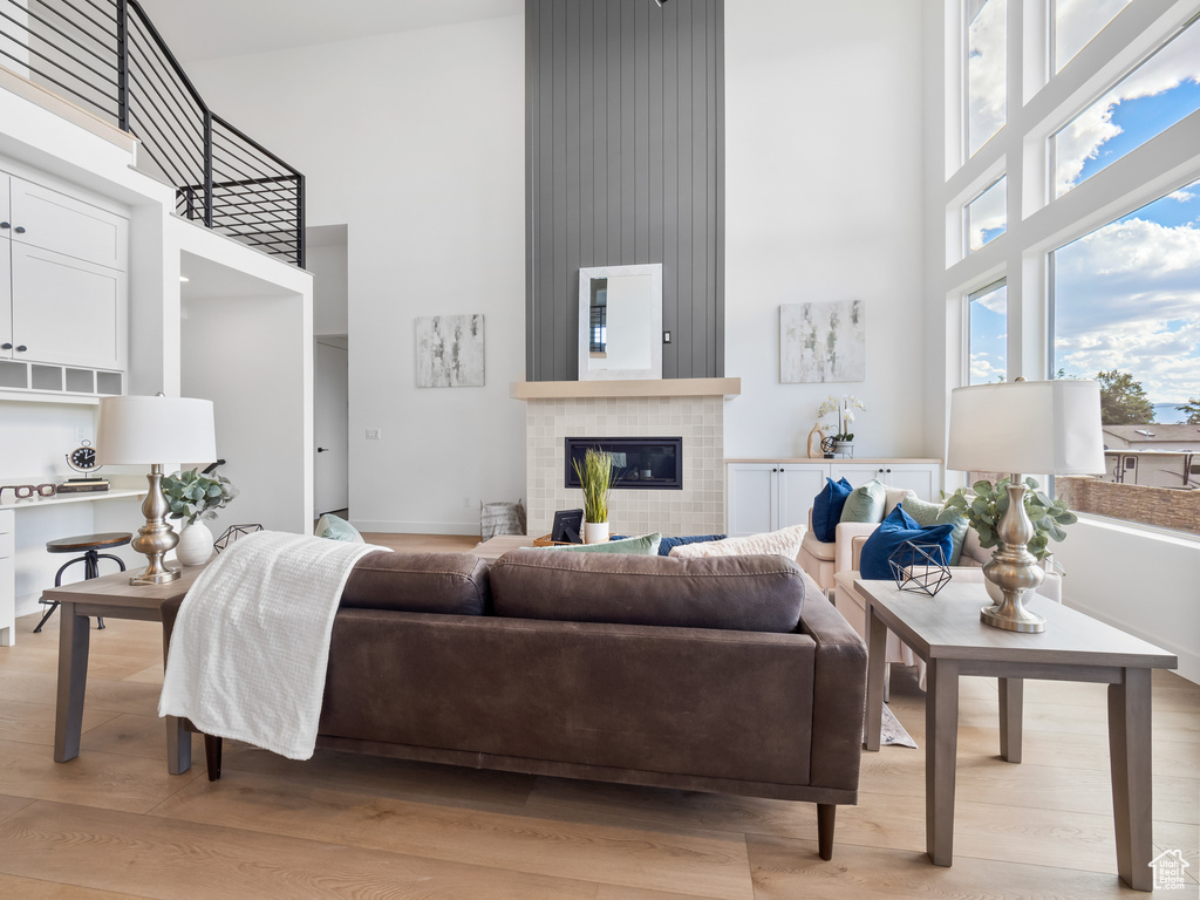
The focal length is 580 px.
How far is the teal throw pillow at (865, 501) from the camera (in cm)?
317.0
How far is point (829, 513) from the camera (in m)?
3.393
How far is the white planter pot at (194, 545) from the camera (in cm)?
203.5
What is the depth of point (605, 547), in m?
1.670
